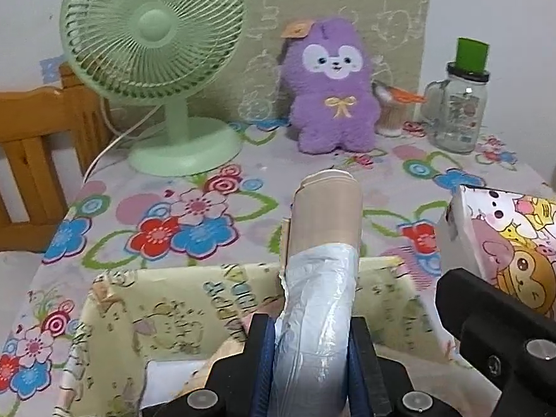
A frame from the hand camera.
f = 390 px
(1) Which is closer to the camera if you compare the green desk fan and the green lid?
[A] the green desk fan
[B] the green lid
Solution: A
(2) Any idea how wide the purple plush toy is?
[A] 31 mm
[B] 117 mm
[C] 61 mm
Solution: B
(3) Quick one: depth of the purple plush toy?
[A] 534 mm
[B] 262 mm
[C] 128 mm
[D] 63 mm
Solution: A
